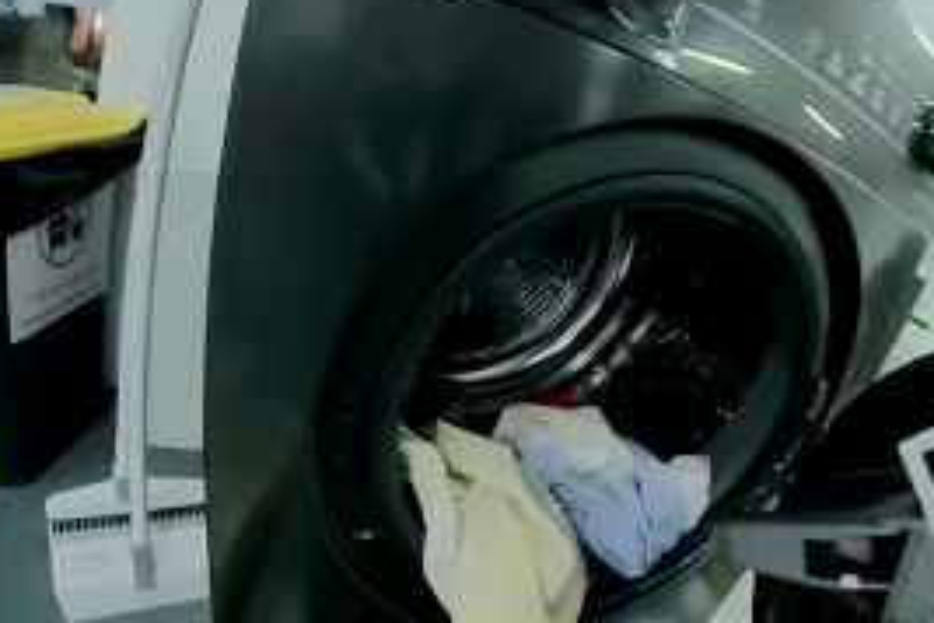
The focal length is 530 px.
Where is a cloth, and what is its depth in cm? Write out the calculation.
Location: (627, 505)
Endpoints: (551, 408), (680, 536)
Size in pixels = sqrt((680 - 551)^2 + (536 - 408)^2) = 182 px
Real size: about 17.5 cm
Distance = focal length * real size / size in pixels = 530 * 17.5 / 182 = 51.0 cm
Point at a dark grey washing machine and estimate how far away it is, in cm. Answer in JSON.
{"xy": [571, 120], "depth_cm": 25.2}
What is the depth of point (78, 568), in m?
0.537
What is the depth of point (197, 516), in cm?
67.0
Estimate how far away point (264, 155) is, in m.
0.225
